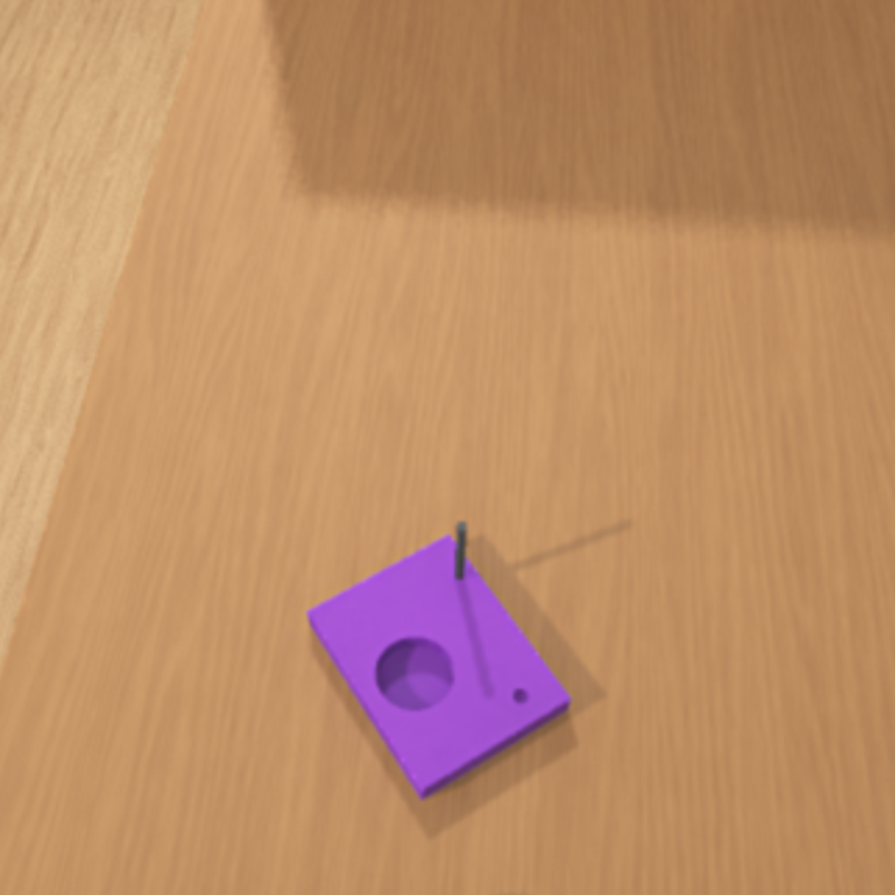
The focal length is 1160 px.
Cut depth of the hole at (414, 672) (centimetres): 1.0
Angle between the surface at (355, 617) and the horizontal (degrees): 0
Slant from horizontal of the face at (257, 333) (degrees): 0
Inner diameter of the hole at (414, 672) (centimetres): 3.3
